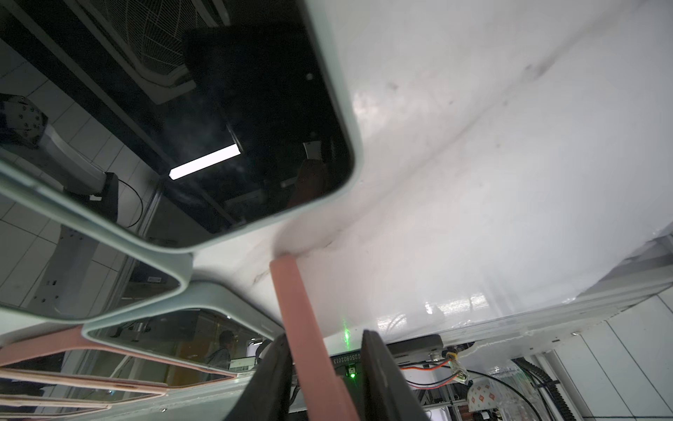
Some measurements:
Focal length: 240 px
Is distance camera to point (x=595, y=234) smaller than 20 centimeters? Yes.
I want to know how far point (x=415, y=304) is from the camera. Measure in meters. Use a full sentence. Seen from the camera, point (x=415, y=304) lies at a depth of 0.165 meters.
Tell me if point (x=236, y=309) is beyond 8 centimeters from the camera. Yes.
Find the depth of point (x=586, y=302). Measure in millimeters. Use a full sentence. From the viewpoint of this photo, point (x=586, y=302) is 221 millimeters away.
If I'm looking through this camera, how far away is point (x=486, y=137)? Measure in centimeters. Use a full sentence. Seen from the camera, point (x=486, y=137) lies at a depth of 6.6 centimeters.
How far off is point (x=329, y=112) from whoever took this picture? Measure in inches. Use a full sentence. The z-distance from the camera to point (x=329, y=112) is 2.1 inches.
